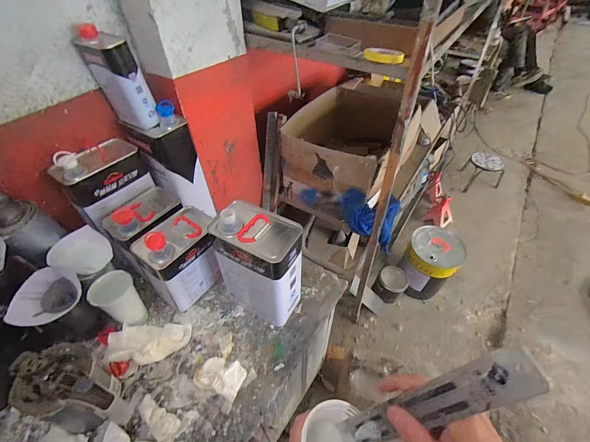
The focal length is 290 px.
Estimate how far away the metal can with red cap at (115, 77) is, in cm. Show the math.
Edge pixels: (87, 23), (151, 128)
Real size ≈ 27.7 cm
Size in the image = √((151 − 87)² + (128 − 23)²) = 123 px
Depth = focal length × real size / size in the image = 290 × 27.7 / 123 = 65.3 cm
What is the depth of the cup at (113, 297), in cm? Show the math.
Edge pixels: (92, 283), (147, 319)
Real size ≈ 14.8 cm
Size in the image = √((147 − 92)² + (319 − 283)²) = 66 px
Depth = focal length × real size / size in the image = 290 × 14.8 / 66 = 65.0 cm
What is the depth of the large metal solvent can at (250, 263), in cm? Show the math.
Edge pixels: (255, 205), (255, 315)
Real size ≈ 24.3 cm
Size in the image = 315 − 205 = 110 px
Depth = focal length × real size / size in the image = 290 × 24.3 / 110 = 64.1 cm
